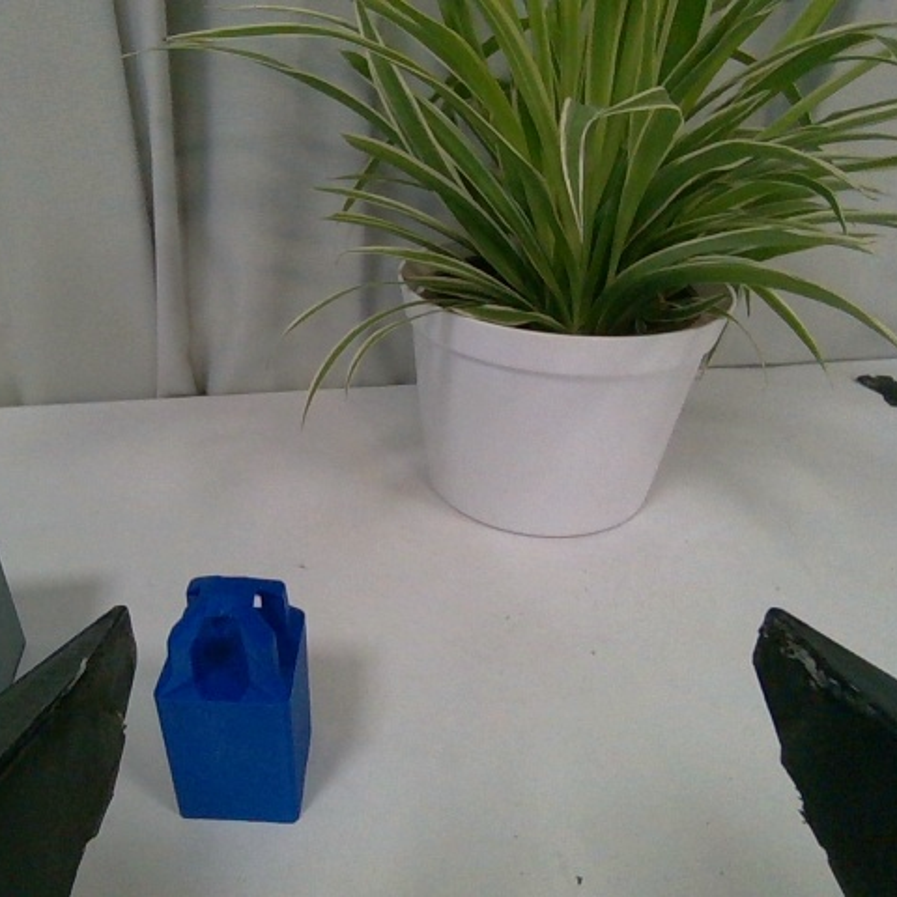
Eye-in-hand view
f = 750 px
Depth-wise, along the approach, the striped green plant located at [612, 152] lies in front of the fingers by 10.6 in.
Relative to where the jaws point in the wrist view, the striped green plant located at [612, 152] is 0.9 in up.
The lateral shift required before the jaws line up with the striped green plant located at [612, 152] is 3.8 in right.
